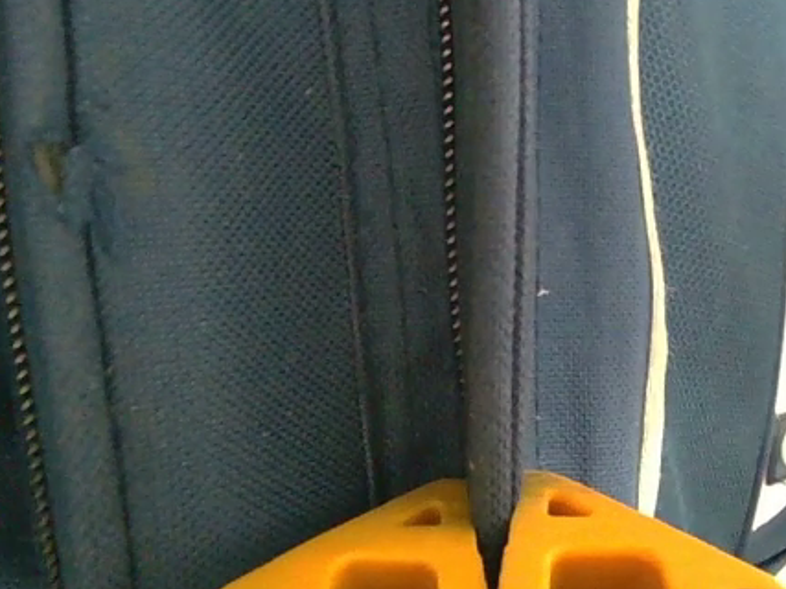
Q1. By how much, and which way, is the zip seen at column 39, row 464 off to the side of the gripper in centimetres? A rough figure will do.
A1. Left 5 cm.

Q2. wrist camera vertical offset from the gripper's centerline to the zip seen at column 39, row 464
Answer in centimetres. A rough figure will do.
A2. Up 2 cm.

